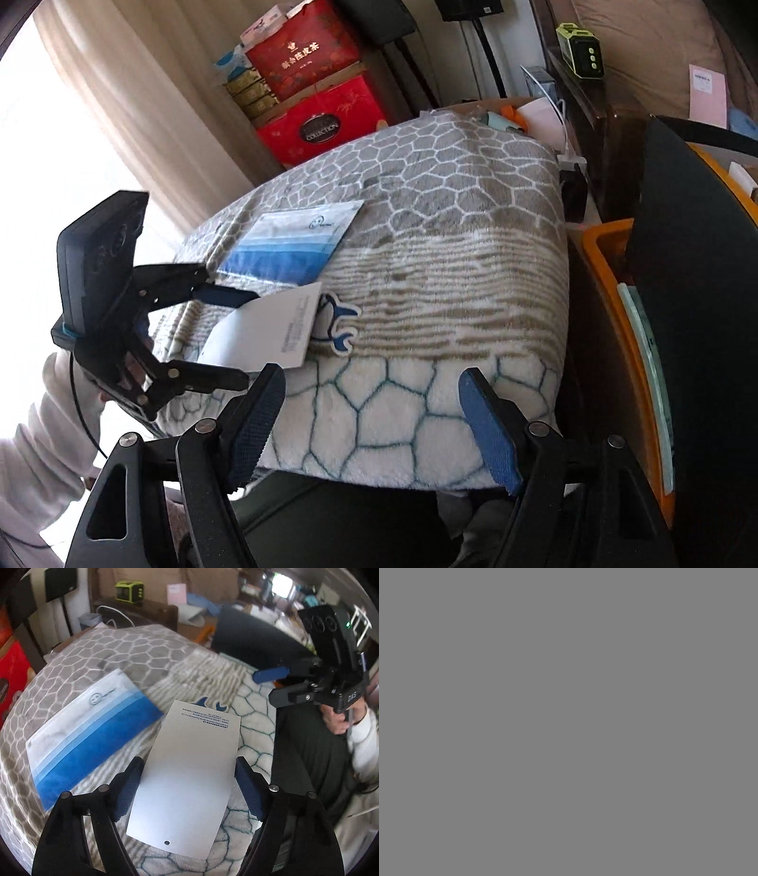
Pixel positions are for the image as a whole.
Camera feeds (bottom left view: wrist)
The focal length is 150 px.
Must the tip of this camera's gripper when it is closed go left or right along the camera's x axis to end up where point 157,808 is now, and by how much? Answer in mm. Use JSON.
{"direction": "left", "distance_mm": 23}

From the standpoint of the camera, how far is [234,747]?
12.2 centimetres

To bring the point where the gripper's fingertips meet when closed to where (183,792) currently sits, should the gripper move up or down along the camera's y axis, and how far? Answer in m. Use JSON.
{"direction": "down", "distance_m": 0.020}

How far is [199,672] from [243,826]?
190 mm

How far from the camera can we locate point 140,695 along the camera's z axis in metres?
0.16

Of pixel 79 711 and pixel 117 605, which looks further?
pixel 117 605

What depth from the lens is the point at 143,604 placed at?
1.252ft

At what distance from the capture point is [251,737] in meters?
0.15

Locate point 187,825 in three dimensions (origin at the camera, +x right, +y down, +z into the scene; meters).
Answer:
(-0.001, 0.079, 0.089)

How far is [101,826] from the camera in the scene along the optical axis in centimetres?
4.2

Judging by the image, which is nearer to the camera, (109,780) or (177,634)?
(109,780)

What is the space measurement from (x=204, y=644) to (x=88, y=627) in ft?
2.38

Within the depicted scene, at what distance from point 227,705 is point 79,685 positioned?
7.76 inches

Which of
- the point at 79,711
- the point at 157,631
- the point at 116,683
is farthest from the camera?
the point at 157,631

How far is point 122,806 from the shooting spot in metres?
0.07

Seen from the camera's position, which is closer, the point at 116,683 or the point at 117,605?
the point at 116,683

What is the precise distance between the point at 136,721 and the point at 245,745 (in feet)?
0.38

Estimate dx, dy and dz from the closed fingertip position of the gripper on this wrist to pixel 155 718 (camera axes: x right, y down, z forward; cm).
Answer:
(-3.3, -3.7, 1.7)

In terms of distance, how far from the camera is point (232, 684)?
0.19 meters

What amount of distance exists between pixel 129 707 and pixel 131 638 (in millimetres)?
158

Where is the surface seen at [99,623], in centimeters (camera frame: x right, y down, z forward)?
(-44.2, -48.6, 50.8)

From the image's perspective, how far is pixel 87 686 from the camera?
157mm

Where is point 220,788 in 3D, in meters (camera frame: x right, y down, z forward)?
(0.025, 0.053, 0.103)

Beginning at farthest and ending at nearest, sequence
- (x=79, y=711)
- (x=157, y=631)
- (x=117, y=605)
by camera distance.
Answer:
(x=117, y=605) → (x=157, y=631) → (x=79, y=711)

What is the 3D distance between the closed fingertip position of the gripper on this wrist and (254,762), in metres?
0.07

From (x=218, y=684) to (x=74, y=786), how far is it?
206 millimetres

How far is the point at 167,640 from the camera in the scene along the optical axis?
231 millimetres
